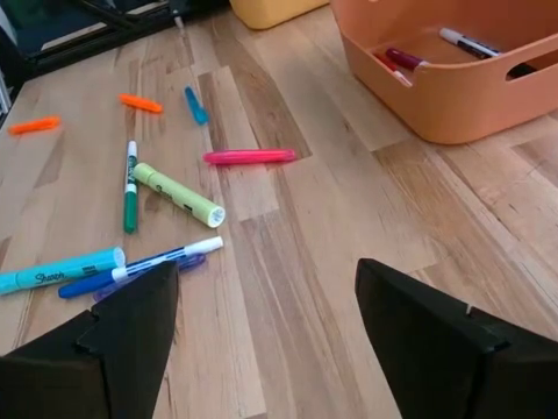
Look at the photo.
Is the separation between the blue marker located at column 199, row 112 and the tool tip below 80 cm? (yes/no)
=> Yes.
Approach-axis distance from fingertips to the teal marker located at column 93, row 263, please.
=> 17.3 cm.
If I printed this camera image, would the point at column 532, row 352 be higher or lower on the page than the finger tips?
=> Lower.
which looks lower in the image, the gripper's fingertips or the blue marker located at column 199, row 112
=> The gripper's fingertips.
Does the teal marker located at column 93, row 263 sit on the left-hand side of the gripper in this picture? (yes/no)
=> Yes.
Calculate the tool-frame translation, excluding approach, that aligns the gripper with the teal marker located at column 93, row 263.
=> 12.6 cm left; 9.2 cm down.
